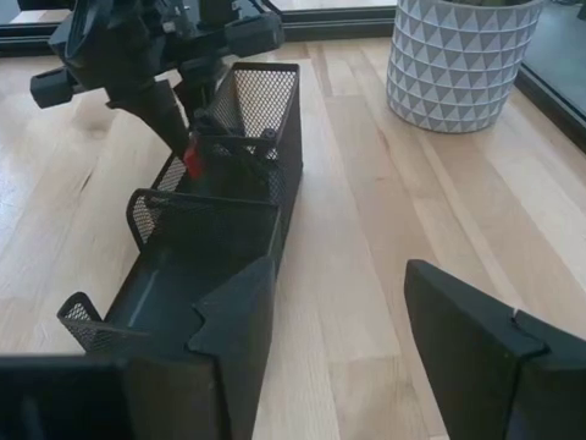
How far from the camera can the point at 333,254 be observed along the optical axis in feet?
0.990

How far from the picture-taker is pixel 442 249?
0.302 meters

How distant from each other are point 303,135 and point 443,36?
0.521 feet

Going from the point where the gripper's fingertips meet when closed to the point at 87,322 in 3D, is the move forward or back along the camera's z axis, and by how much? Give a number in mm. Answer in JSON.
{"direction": "forward", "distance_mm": 101}

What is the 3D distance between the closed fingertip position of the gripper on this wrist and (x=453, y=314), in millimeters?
35

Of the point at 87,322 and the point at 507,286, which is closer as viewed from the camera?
the point at 87,322

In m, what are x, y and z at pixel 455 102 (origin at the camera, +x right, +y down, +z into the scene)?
(0.158, -0.114, 0.378)

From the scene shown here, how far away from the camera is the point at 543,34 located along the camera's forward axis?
2.557m

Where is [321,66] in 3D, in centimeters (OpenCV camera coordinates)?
(3.8, -20.3, 52.4)

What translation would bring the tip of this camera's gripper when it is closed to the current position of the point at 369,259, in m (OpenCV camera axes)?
(0.043, 0.011, 0.188)

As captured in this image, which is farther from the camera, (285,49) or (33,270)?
(285,49)

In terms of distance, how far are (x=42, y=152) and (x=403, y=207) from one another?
0.358 metres

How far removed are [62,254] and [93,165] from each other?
0.365 feet

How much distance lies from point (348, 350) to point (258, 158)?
0.453 ft

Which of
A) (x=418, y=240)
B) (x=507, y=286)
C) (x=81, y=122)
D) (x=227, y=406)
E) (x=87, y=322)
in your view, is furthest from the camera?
(x=81, y=122)

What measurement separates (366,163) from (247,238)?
6.01 inches

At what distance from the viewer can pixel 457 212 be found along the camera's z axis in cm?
33.0

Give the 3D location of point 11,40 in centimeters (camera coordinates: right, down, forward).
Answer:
(-39.4, -25.0, 56.2)

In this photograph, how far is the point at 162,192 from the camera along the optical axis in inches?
11.08

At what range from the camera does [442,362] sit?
84 mm

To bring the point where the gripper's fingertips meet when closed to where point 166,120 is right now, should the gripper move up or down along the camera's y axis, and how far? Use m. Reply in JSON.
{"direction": "up", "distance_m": 0.093}

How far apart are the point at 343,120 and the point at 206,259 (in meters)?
0.227

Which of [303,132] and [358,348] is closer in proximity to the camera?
[358,348]

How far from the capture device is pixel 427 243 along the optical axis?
30.7 centimetres

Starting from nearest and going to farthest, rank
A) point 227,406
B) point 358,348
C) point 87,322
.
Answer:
1. point 227,406
2. point 87,322
3. point 358,348

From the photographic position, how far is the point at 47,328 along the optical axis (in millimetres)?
264

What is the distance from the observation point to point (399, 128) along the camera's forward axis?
418mm
